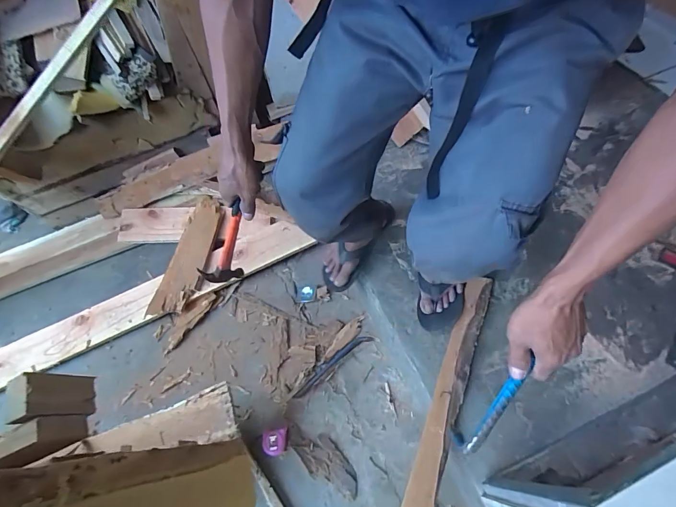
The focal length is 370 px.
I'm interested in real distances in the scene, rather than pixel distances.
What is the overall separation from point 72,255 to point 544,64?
4.447 feet

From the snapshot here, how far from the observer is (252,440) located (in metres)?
0.906

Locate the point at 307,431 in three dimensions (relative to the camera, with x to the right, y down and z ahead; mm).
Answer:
(-78, 445, 919)

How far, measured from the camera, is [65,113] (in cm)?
101.4

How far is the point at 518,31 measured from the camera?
42.9 cm

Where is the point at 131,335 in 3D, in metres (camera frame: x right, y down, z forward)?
(-0.604, 0.239, 1.073)

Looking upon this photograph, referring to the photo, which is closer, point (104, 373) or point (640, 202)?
point (640, 202)

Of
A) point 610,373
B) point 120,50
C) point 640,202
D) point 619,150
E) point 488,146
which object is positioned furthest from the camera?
point 619,150

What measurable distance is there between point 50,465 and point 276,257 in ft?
2.488

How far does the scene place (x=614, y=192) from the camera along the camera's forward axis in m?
0.352

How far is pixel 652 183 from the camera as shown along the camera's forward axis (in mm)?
318

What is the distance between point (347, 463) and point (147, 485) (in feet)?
1.646

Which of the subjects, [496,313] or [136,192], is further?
[136,192]

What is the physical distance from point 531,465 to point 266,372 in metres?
0.646

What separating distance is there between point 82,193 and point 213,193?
1.421 feet

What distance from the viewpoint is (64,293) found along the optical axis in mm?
1190

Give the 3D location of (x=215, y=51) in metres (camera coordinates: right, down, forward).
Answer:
(-0.156, -0.257, 0.468)

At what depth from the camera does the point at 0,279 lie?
3.877ft

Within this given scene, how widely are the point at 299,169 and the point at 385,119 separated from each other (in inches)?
5.77

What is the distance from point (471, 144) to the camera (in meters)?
0.530

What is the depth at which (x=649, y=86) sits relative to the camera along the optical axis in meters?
1.147

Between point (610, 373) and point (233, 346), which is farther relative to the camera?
point (233, 346)

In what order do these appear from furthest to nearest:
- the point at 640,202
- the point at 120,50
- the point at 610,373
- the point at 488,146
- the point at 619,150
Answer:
the point at 619,150
the point at 120,50
the point at 610,373
the point at 488,146
the point at 640,202
